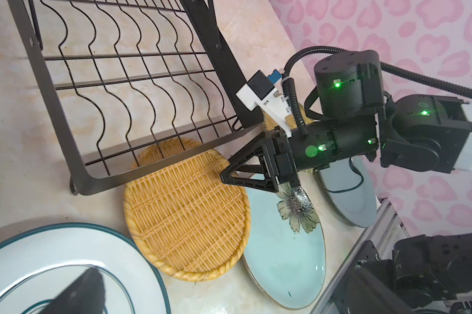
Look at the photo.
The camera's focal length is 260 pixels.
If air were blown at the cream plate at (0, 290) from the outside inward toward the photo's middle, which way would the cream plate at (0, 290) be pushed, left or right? right
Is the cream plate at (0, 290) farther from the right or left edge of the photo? right
